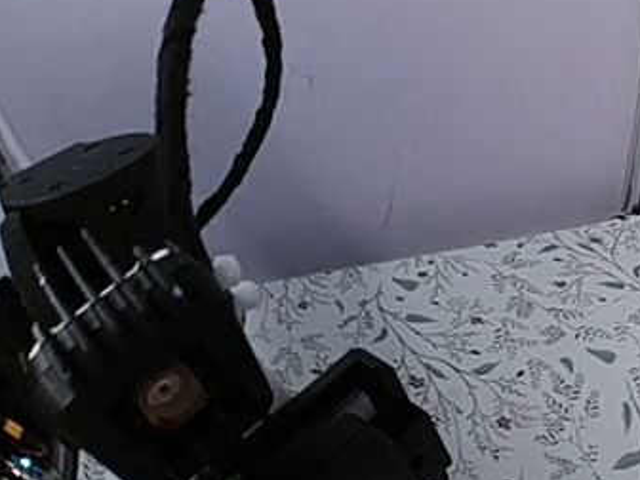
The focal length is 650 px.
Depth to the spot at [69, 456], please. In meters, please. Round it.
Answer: It's about 0.53m away.
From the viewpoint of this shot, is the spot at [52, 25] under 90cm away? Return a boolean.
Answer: True
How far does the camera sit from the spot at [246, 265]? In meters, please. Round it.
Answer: Estimated at 0.79m.
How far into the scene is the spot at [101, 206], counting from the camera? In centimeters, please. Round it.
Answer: About 19cm from the camera.
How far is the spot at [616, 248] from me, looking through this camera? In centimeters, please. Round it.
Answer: 72cm, roughly.
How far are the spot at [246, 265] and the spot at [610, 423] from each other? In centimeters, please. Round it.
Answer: Approximately 46cm.
